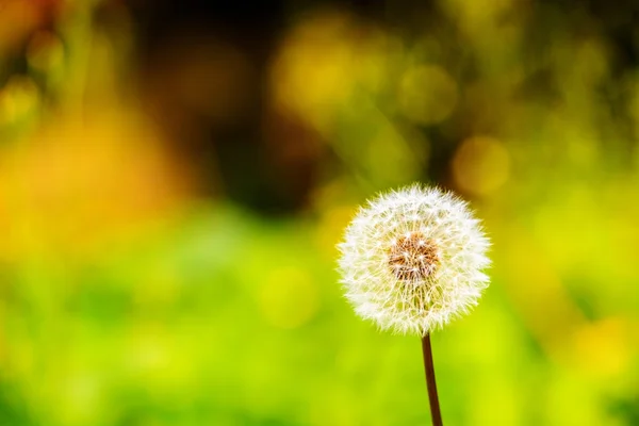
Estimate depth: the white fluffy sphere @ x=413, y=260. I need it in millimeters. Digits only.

299

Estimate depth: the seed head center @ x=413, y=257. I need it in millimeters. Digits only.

300

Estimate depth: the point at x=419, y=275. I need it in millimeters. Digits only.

295

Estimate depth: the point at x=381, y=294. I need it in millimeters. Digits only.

303

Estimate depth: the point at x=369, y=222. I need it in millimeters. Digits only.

323

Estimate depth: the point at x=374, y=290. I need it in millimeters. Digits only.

308

